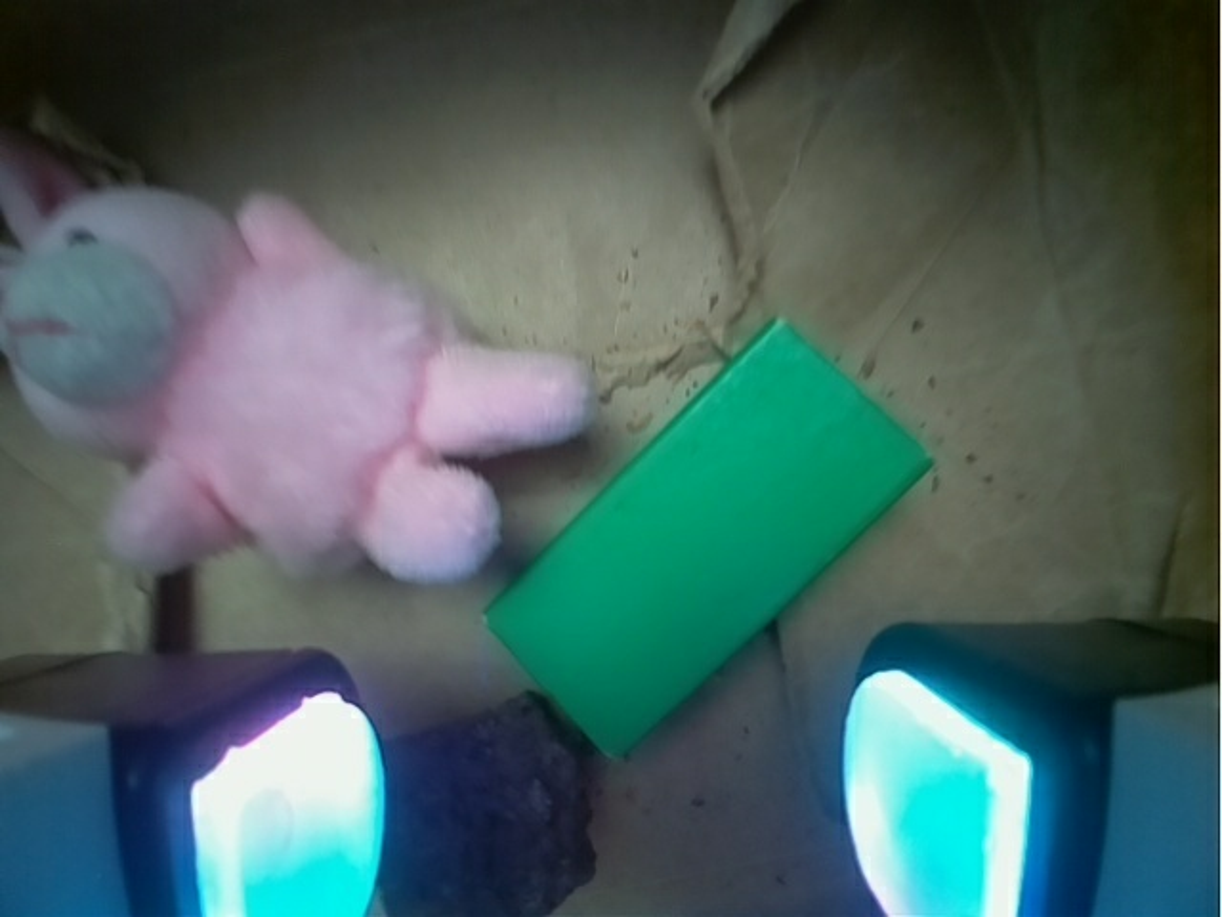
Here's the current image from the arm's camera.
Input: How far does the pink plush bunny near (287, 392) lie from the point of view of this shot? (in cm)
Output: 7.5 centimetres
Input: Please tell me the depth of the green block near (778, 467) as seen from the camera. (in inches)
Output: 3.3 inches
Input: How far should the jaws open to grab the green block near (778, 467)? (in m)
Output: 0.028 metres
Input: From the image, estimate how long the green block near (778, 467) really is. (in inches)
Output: 2.4 inches
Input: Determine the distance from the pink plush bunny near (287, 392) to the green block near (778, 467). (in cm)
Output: 6.3 centimetres
